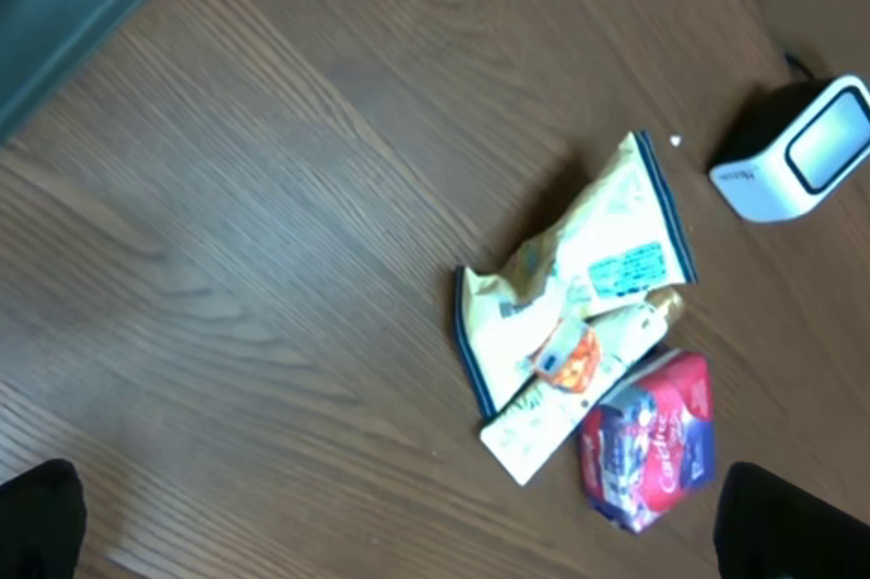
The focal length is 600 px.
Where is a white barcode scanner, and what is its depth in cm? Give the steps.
Position in the image: (806, 134)
Edges: (757, 103), (837, 183)
Apparent span = √((837 - 757)² + (183 - 103)²) = 113 px
Real span ≈ 10.4 cm
Depth = focal length · real span / apparent span = 600 · 10.4 / 113 = 55.2 cm
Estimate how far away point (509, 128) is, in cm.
48.6
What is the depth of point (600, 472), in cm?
53.0
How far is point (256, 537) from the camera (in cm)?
43.9
